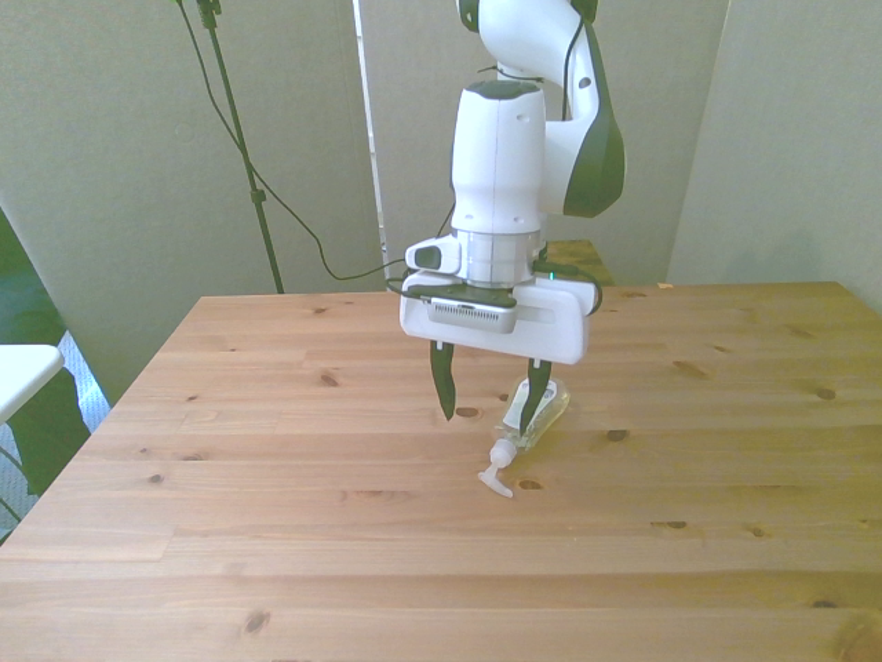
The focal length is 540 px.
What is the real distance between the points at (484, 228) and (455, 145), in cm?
8.1
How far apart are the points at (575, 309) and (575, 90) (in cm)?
26.6
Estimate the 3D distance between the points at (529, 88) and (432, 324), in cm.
24.7
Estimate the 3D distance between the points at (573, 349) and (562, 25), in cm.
37.6
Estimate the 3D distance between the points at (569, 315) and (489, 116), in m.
0.193
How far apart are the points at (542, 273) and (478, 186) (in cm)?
10.7
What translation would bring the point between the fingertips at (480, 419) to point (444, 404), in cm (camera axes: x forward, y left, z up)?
0.1, 4.1, 1.7
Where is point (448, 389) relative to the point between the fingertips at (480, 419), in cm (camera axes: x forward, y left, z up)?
0.1, 3.6, 3.4
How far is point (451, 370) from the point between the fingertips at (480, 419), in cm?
6.5
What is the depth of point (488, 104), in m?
0.465
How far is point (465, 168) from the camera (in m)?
0.488
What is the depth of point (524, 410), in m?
0.573
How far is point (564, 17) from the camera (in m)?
0.617
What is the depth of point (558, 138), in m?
0.546
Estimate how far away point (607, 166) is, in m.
0.536
